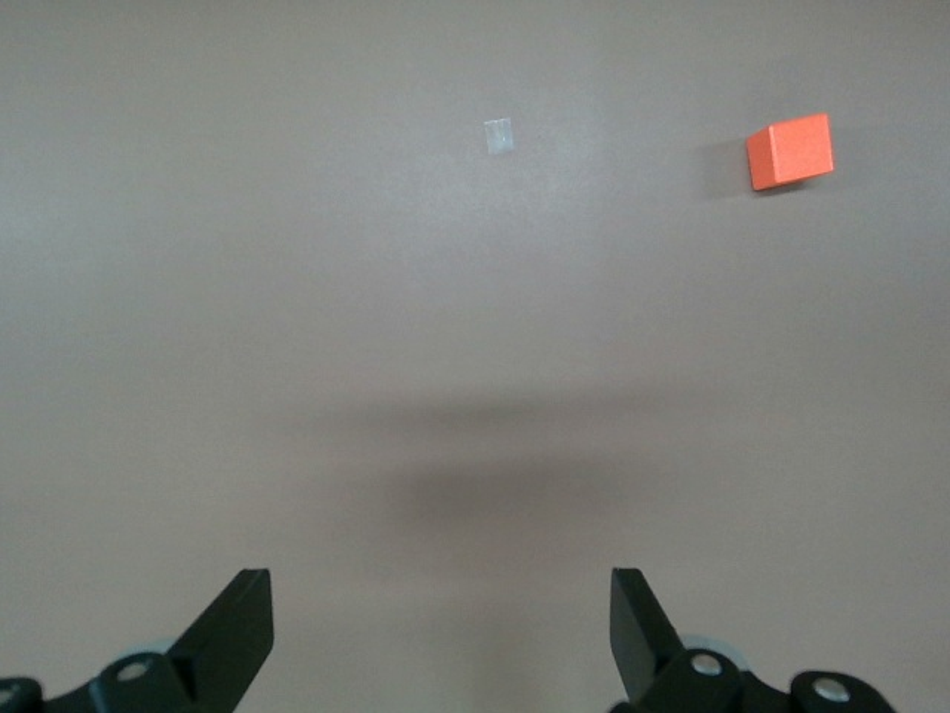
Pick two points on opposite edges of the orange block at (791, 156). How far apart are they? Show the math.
Physical span ≈ 5.0 cm
Opposite edges: (783, 122), (797, 180)
Span in pixels = √((797 - 783)² + (180 - 122)²) = 60 px
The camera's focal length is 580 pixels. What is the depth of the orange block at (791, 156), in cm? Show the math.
Distance from the camera = focal length × physical span / span in pixels = 580 × 5.0 / 60 = 48.3 cm
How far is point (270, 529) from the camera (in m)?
0.604
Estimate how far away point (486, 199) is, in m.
0.546
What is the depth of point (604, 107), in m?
0.529
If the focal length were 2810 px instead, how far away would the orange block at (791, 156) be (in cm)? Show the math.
Distance from the camera = focal length × physical span / span in pixels = 2810 × 5.0 / 60 = 234.2 cm
